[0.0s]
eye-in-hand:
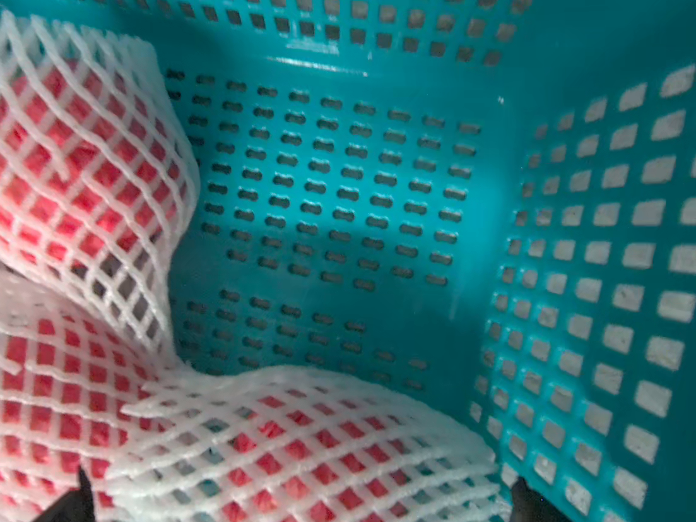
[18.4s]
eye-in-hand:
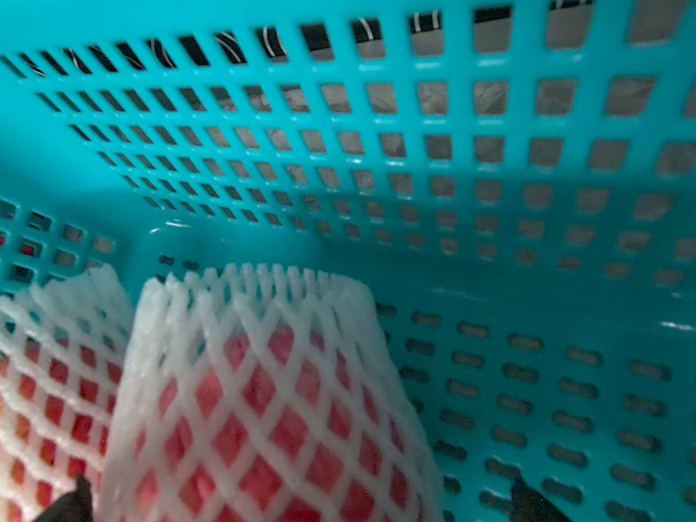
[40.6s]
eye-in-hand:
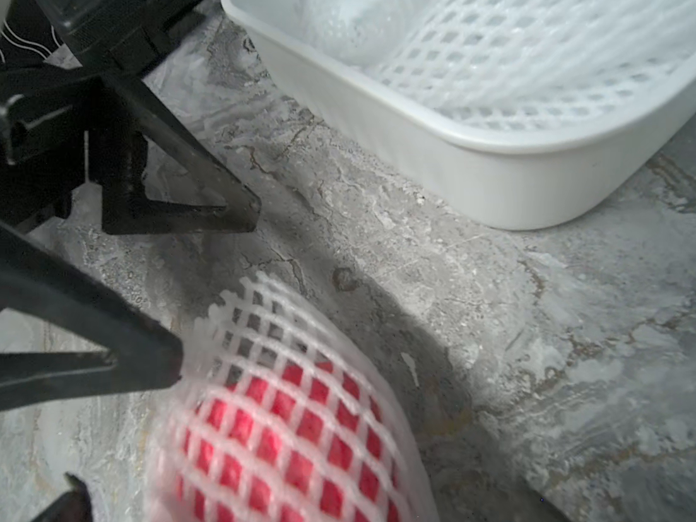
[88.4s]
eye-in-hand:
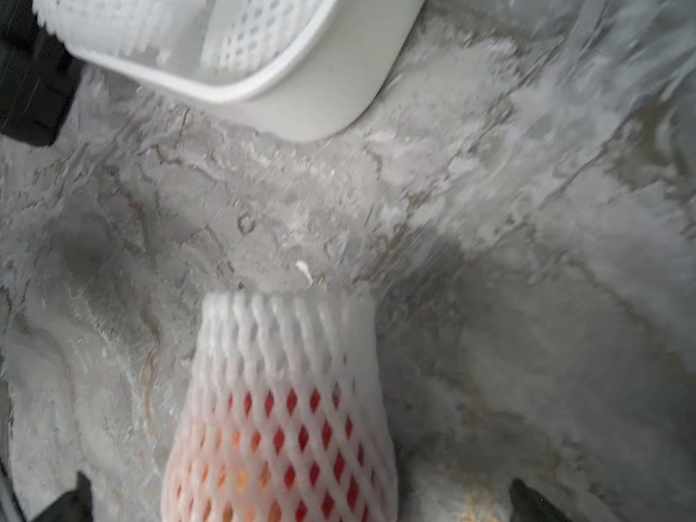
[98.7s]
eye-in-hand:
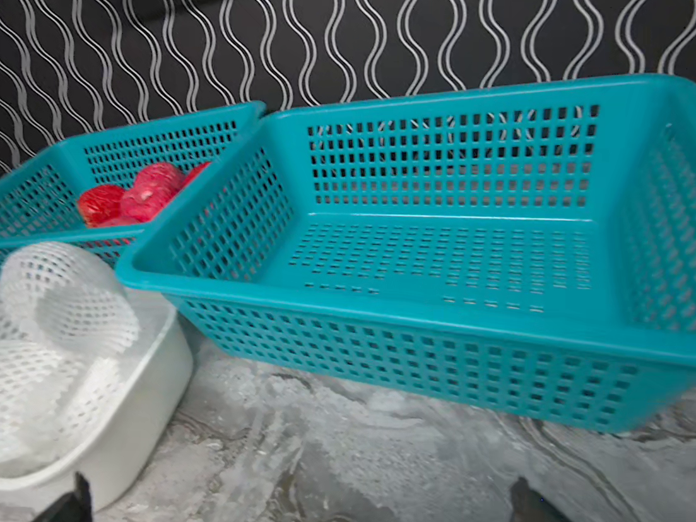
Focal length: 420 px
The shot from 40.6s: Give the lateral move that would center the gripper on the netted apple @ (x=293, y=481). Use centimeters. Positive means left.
0.3
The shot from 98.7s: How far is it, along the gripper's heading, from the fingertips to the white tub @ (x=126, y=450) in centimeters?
13.2
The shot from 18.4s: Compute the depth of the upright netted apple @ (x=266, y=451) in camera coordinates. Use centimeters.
8.3
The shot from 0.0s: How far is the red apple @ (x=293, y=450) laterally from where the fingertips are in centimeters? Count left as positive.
0.4
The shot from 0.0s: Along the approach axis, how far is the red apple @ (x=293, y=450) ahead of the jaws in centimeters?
2.9
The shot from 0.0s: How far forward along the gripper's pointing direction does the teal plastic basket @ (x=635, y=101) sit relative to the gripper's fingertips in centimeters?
7.0
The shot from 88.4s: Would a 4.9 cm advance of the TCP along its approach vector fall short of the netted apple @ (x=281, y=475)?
no
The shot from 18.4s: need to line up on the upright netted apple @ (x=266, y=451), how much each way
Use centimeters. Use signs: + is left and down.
0.8, -2.2
